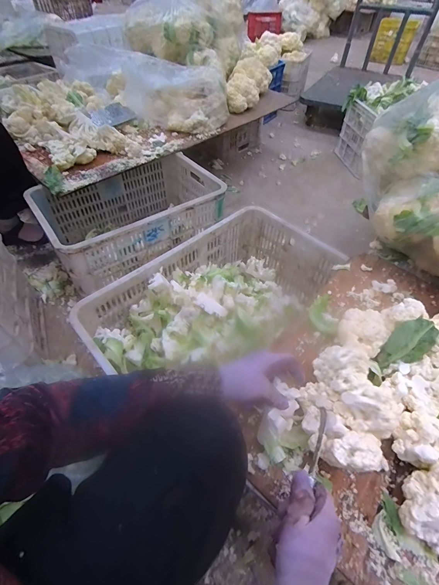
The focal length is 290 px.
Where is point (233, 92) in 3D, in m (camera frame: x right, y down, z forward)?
(0.066, -0.911, 1.342)

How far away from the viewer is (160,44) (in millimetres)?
1396

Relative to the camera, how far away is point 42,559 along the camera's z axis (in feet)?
0.859

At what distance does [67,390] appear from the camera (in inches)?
12.60

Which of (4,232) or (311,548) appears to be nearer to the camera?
(311,548)

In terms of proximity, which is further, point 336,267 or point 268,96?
point 268,96

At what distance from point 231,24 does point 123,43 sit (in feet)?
2.159

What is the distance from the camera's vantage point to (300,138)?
1.981 metres

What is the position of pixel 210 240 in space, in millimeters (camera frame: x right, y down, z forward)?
(-27, -153, 870)

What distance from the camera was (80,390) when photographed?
0.323 m

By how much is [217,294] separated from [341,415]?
1.467 ft

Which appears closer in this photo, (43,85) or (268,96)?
(43,85)

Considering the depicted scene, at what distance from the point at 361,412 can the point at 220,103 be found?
127.0 cm

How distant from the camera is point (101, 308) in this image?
71.4cm

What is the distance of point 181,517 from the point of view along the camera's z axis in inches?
10.53

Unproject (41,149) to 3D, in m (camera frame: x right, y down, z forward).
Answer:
(-0.646, -0.517, 1.065)

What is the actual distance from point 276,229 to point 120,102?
3.057ft

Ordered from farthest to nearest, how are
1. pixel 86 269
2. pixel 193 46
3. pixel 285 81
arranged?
pixel 285 81, pixel 193 46, pixel 86 269

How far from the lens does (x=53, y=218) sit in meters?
1.073

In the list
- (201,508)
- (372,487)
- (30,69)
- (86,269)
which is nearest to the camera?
(201,508)

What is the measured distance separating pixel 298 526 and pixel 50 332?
0.922 metres

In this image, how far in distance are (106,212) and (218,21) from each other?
1.107 metres

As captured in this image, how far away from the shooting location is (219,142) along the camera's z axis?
1.680 metres
